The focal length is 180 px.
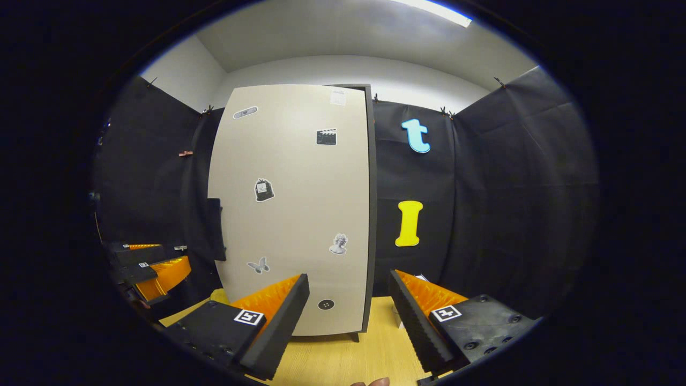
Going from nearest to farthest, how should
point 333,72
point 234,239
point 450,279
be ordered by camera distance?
point 234,239 → point 450,279 → point 333,72

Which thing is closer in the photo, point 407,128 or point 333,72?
point 407,128

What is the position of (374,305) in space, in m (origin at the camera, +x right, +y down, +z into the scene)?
(0.139, 0.558, 0.623)

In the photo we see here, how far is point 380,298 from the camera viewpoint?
0.69 meters

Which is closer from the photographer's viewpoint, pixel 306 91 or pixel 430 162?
pixel 306 91

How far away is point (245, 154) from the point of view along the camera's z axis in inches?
11.49

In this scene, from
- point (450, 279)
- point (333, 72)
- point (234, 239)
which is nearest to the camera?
point (234, 239)

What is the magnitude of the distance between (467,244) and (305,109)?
994 mm

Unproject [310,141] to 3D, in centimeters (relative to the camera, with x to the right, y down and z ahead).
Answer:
(-6.5, -12.2, 31.5)

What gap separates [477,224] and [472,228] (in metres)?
0.05

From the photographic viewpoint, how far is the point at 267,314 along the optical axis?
72 millimetres

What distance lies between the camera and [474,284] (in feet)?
1.91

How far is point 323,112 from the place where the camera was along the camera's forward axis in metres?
0.32

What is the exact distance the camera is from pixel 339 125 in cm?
32.8

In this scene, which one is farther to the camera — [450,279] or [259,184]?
[450,279]

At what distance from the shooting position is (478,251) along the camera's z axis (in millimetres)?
632

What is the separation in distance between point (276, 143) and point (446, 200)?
942 millimetres

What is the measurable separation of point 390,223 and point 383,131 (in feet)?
1.89

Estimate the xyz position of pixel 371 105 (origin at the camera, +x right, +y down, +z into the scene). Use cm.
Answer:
(6.4, -24.2, 34.6)

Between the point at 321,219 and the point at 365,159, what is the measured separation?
160 mm

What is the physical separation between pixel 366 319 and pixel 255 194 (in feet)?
1.44

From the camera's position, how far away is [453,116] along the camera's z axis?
2.799ft

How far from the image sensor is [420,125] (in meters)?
0.89
